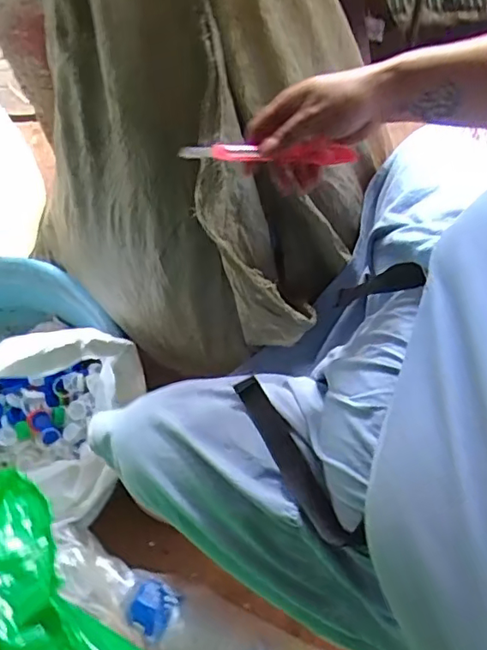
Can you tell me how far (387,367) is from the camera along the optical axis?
43.1 centimetres

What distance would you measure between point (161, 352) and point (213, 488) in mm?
403

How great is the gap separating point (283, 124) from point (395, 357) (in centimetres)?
21.1

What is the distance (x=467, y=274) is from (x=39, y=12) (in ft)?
2.87

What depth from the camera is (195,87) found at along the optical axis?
634 millimetres

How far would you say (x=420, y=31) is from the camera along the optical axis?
2.39 meters

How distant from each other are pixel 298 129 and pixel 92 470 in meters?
0.54

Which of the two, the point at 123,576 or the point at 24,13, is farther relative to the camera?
the point at 24,13

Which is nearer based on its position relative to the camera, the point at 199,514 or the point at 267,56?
the point at 199,514

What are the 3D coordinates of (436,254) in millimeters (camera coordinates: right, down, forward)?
(125, -46, 353)

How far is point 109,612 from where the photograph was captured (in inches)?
24.86

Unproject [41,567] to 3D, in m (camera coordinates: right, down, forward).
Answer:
(-0.128, 0.154, 0.352)

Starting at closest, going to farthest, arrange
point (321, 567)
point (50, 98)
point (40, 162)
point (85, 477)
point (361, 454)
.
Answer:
point (361, 454) < point (321, 567) < point (85, 477) < point (50, 98) < point (40, 162)

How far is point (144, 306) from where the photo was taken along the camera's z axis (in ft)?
2.69

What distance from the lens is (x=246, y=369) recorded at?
2.491 ft

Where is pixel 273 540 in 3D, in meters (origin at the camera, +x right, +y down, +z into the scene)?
(0.027, 0.190, 0.489)

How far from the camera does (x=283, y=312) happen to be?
0.72 meters

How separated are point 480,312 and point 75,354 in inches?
23.72

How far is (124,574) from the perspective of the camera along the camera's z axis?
2.219 feet

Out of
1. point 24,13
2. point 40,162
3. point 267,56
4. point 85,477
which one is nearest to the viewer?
point 267,56

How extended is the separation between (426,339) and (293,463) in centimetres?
21.1

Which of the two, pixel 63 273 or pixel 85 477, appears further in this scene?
pixel 63 273

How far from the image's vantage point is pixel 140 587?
2.179ft
